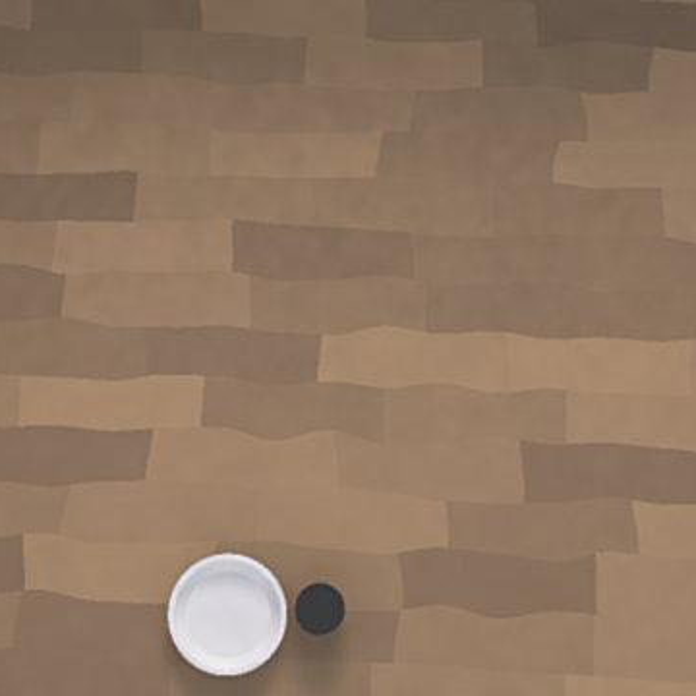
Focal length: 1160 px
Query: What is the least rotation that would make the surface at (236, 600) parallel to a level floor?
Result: 0 degrees.
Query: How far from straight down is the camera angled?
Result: 15 degrees.
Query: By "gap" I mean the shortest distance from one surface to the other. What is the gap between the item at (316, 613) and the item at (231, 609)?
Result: 0.4 centimeters.
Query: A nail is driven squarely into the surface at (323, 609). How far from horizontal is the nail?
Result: 90 degrees.
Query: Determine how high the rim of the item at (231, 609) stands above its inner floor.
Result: 0.7 centimeters.
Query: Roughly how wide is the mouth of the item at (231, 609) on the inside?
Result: 5.7 centimeters.
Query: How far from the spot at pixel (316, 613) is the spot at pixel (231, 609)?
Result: 4.7 centimeters.
